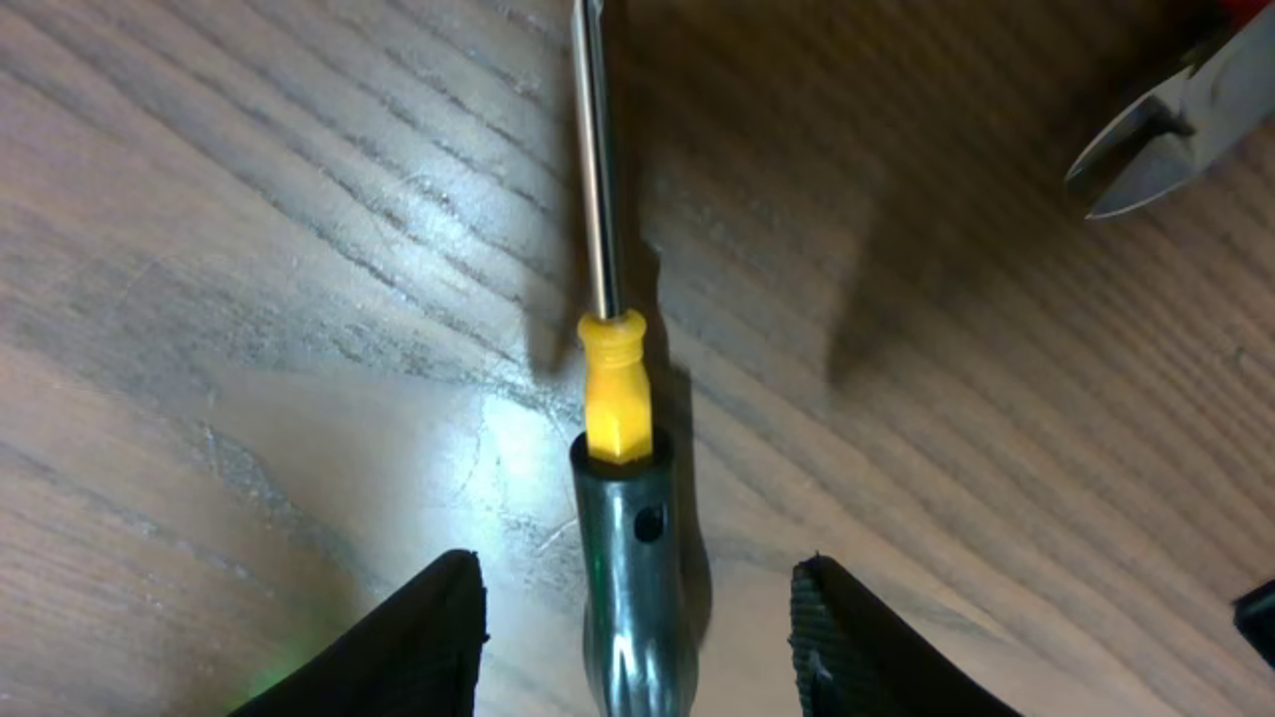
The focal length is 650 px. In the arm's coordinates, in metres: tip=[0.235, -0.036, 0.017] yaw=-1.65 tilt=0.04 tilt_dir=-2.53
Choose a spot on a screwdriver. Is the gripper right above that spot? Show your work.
Screwdriver: at (640, 646)
Going straight down, the gripper lands at: (633, 526)
Offset right in the image ≈ 0.001 m
Offset up in the image ≈ -0.026 m
Image right, in the arm's axes = (cos(yaw), sin(yaw)) = (cos(-1.65), sin(-1.65)) = (-0.079, -0.997)
Image up, in the arm's axes = (-sin(yaw), cos(yaw)) = (0.997, -0.079)
Move = offset right × image right + offset up × image up = 0.001 × (-0.079, -0.997) + (-0.026) × (0.997, -0.079) = (-0.026, 0.001) m
Target = tip + move = (0.235, -0.036) + (-0.026, 0.001) = (0.209, -0.035) m
Length of the move = √((-0.026)² + 0.001²) = 0.026 m
Lined up (within 0.02 m)? 0.026 ≥ 0.02, so no
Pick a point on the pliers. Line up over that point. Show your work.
Pliers: at (1188, 120)
Going straight down, the gripper lands at: (633, 526)
Offset right in the image ≈ 0.073 m
Offset up in the image ≈ 0.064 m
Image right, in the arm's axes = (cos(yaw), sin(yaw)) = (cos(-1.65), sin(-1.65)) = (-0.079, -0.997)
Image up, in the arm's axes = (-sin(yaw), cos(yaw)) = (0.997, -0.079)
Move = offset right × image right + offset up × image up = 0.073 × (-0.079, -0.997) + 0.064 × (0.997, -0.079) = (0.058, -0.078) m
Target = tip + move = (0.235, -0.036) + (0.058, -0.078) = (0.293, -0.114) m
Length of the move = √(0.058² + (-0.078)²) = 0.097 m
Lined up before moving (within 0.02 m)? 0.097 ≥ 0.02, so no
